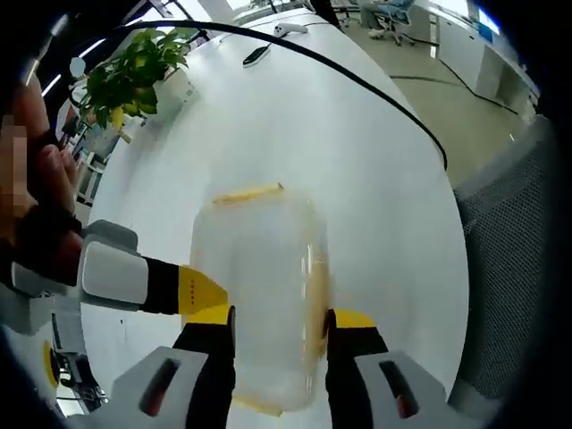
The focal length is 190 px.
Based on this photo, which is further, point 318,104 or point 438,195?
point 318,104

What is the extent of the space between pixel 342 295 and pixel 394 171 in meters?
0.149

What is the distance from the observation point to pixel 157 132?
16.89 inches

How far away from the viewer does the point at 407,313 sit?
13.9 centimetres

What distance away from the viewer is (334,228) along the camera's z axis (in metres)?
0.190

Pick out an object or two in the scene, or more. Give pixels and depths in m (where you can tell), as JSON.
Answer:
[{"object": "black cable", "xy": [357, 80]}, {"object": "potted plant", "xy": [134, 76]}, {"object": "white table", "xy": [268, 125], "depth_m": 0.268}, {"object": "grey mesh chair", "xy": [518, 268]}, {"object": "clear plastic container", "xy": [259, 286]}]

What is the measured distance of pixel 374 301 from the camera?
155mm

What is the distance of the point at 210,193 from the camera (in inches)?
10.25

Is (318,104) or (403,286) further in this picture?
(318,104)

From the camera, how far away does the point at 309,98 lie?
0.861 ft

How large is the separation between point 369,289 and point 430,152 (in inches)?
7.36

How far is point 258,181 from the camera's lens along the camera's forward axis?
0.781ft

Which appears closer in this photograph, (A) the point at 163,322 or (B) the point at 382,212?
(B) the point at 382,212

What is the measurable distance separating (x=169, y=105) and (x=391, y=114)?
1.724 feet

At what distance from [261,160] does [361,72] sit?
0.267 meters

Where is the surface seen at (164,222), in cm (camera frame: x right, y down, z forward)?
(-20.4, 0.1, 28.1)

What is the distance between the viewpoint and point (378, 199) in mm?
184

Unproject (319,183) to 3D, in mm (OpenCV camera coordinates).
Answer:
(41, -43, 211)
